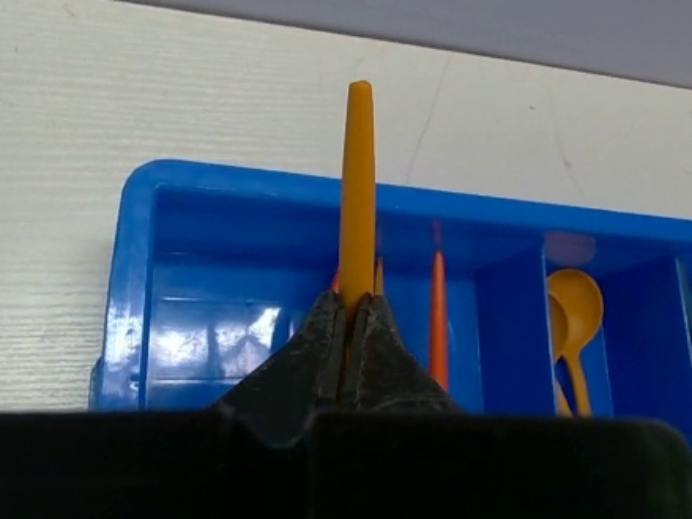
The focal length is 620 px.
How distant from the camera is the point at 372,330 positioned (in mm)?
115

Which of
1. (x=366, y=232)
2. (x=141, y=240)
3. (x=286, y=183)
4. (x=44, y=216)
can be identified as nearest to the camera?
(x=366, y=232)

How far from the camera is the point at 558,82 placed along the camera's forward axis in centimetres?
38.3

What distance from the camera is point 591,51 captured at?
37.3 cm

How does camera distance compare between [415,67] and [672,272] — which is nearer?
[672,272]

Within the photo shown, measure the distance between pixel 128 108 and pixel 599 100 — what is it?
0.287 m

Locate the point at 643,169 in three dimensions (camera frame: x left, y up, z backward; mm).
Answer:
(-194, 58, -390)

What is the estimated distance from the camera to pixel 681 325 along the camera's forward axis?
29.4 cm

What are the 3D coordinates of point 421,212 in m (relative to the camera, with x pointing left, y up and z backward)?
(-0.028, 0.018, -0.231)

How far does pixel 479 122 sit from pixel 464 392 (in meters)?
0.155

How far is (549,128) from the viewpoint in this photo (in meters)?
0.371

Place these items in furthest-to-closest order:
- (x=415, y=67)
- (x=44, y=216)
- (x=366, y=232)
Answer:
(x=415, y=67)
(x=44, y=216)
(x=366, y=232)

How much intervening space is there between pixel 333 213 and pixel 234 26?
14.5 cm

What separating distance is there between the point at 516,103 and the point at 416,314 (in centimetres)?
15.2

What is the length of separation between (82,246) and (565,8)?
0.902ft

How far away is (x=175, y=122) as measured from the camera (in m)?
0.295

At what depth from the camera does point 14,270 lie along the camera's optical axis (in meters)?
0.257

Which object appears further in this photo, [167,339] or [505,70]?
[505,70]

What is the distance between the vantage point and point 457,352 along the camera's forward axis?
1.013ft

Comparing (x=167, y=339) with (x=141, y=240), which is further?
(x=167, y=339)

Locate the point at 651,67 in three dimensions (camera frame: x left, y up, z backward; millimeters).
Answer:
(-203, 128, -394)

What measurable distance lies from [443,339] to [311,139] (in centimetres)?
12.2

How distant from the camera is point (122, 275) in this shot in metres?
0.192
